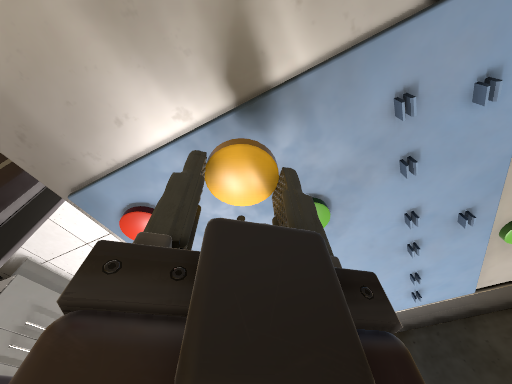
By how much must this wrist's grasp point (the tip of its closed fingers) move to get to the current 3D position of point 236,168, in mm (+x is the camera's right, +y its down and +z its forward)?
(-3, -4, -10)

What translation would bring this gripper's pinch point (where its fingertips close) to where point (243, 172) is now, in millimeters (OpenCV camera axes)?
(2, -2, -8)

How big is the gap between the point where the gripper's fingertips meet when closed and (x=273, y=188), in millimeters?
24

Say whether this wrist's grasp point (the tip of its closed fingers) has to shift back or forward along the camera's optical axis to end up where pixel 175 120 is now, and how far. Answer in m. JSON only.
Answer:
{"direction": "forward", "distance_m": 0.034}

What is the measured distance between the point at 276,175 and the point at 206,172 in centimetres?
4.7

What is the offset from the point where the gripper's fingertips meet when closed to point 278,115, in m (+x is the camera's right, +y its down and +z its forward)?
(0.029, -0.052, 0.028)

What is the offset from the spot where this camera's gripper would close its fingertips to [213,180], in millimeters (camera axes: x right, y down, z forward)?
(-19, 3, -5)

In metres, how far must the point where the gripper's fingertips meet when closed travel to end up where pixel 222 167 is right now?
0.017

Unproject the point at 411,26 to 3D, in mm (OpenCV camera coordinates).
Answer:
(106, -113, 152)

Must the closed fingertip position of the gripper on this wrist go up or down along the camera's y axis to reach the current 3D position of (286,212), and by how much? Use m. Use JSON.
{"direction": "down", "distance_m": 0.022}

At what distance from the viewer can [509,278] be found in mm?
386

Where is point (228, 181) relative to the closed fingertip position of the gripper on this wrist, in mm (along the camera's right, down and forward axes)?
(-9, 4, -4)

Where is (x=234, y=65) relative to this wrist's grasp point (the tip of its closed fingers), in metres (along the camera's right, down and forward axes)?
(-0.006, -0.084, 0.011)

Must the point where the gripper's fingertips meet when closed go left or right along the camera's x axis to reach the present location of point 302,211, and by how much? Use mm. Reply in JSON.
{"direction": "right", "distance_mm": 34}

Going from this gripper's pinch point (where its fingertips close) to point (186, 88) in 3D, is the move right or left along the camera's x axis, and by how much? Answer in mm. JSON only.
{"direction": "left", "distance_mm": 45}

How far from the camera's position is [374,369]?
56 millimetres

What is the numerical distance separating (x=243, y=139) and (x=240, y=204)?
0.160 ft

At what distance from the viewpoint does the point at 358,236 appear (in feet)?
0.936

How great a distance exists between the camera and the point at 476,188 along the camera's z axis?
0.245 metres

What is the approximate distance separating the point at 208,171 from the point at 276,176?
0.046 metres
